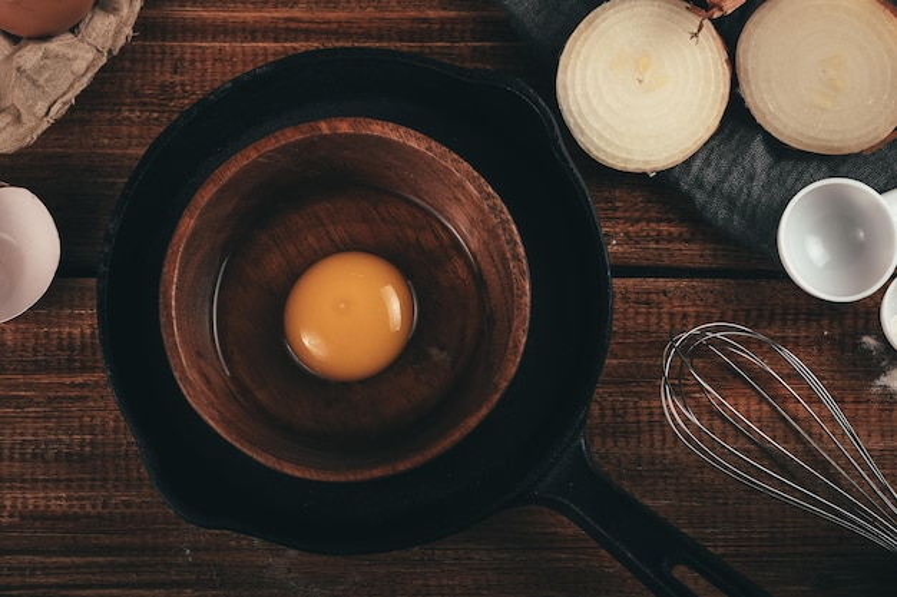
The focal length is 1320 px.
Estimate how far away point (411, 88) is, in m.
0.43
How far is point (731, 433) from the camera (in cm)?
46.7
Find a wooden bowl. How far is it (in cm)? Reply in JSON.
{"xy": [310, 226], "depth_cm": 43.2}
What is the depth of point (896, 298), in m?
0.46
